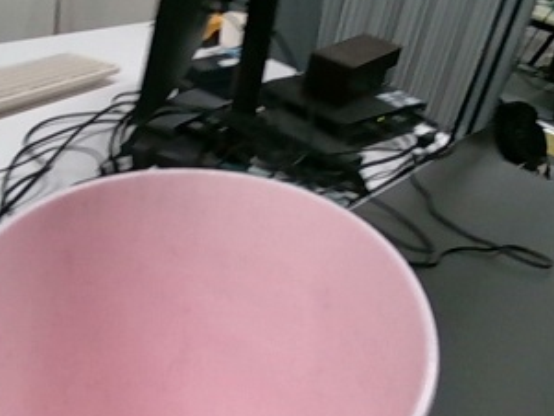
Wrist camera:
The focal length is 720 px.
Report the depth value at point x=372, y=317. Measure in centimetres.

That's 12.2 centimetres.

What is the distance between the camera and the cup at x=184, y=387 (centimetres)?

I'd estimate 15.3 centimetres.

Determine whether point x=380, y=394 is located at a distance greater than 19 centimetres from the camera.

no

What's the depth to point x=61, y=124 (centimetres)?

101.7 centimetres from the camera.

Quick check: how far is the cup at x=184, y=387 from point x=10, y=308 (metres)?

Somewhere around 0.048 metres.

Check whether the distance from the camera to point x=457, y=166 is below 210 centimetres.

yes

